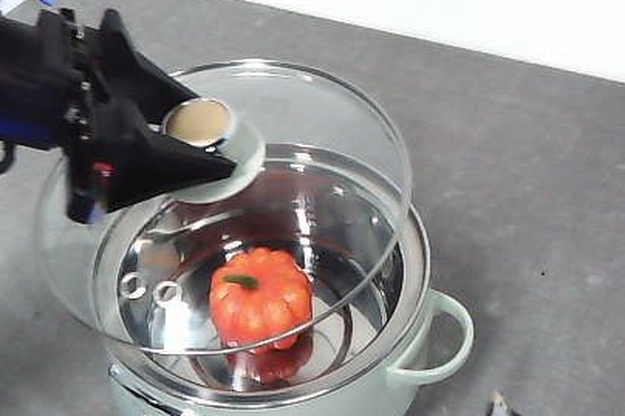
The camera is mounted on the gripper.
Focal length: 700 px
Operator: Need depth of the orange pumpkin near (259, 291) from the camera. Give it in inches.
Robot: Approximately 19.9 in
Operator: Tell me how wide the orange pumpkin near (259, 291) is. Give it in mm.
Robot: Approximately 76 mm
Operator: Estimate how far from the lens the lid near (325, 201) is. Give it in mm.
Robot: Approximately 541 mm
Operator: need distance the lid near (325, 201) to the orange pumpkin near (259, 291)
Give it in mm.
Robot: Approximately 94 mm
